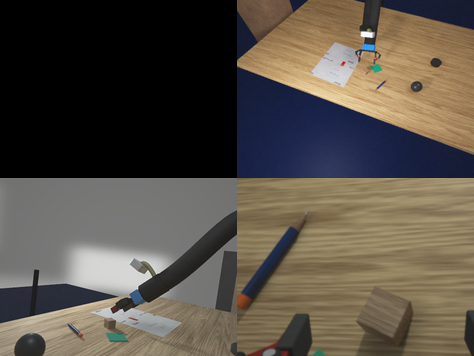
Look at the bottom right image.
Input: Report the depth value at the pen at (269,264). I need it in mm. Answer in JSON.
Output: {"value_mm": 237}
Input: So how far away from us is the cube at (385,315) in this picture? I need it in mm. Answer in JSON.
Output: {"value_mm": 172}
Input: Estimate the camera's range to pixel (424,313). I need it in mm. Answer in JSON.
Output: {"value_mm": 192}
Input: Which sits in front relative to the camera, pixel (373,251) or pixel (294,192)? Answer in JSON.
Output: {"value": "pixel (373,251)"}
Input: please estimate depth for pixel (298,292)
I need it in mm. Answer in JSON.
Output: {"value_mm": 228}
